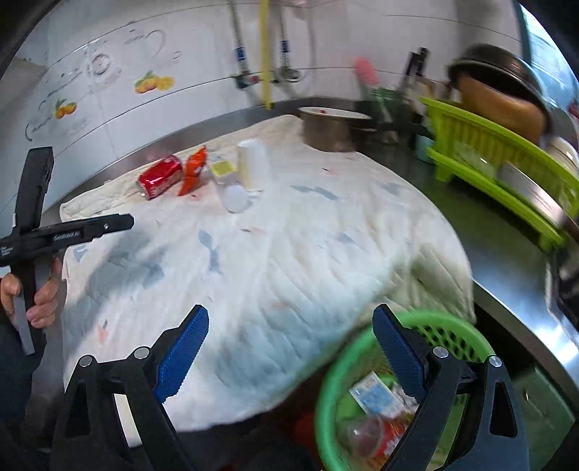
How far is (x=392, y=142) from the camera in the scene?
560mm

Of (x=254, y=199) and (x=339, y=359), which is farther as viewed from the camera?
(x=254, y=199)

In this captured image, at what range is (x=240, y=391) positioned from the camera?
18.9 cm

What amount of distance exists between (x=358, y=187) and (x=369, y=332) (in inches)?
9.48

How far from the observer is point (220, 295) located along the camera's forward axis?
0.237 meters

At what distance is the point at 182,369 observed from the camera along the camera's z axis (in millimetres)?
76

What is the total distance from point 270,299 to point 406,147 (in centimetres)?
60.0

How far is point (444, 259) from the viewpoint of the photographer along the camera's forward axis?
0.248 meters

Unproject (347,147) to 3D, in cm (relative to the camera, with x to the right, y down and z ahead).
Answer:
(14.2, -24.0, 48.9)

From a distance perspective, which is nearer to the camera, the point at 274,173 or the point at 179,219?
the point at 179,219

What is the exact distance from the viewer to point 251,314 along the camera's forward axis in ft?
0.713

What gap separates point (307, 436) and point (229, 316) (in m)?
0.356

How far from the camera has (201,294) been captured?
240 mm

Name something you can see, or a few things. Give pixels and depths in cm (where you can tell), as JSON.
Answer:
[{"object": "white quilted cloth", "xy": [275, 261], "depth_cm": 26.7}, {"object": "orange wrapper", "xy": [193, 170], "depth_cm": 38.1}, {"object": "tiled wall", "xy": [145, 65]}, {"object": "metal pot", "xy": [331, 129], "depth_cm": 46.5}, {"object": "red can", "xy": [161, 176], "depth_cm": 41.8}, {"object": "green dish rack", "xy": [499, 152]}]

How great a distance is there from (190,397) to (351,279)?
0.211 metres

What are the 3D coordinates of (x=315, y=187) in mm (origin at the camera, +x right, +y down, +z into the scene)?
(47, -103, 381)

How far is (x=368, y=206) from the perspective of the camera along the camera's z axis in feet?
1.061
